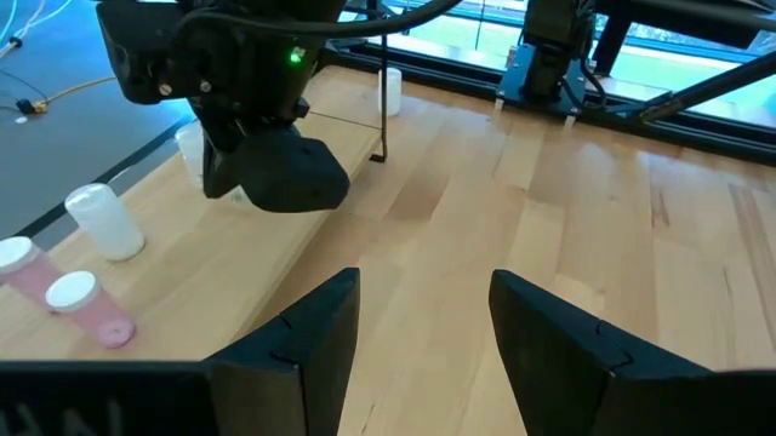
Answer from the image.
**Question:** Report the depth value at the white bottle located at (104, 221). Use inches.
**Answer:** ~12.1 inches

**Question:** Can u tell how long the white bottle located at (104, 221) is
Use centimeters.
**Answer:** ~6.6 centimeters

